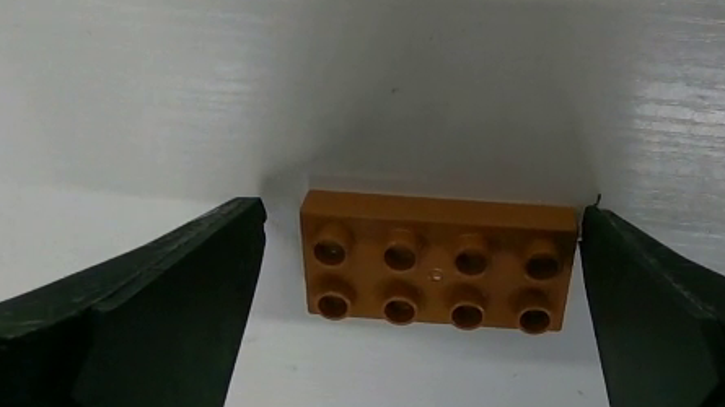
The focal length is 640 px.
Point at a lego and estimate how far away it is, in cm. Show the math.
Position in the image: (398, 259)
Opposite edges: (304, 254), (570, 272)
Apparent size = √((570 − 304)² + (272 − 254)²) = 267 px
Actual size ≈ 6.2 cm
Distance = focal length × actual size ÷ apparent size = 640 × 6.2 ÷ 267 = 14.9 cm
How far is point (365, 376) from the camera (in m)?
0.18
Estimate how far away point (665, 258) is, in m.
0.11
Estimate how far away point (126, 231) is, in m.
0.16
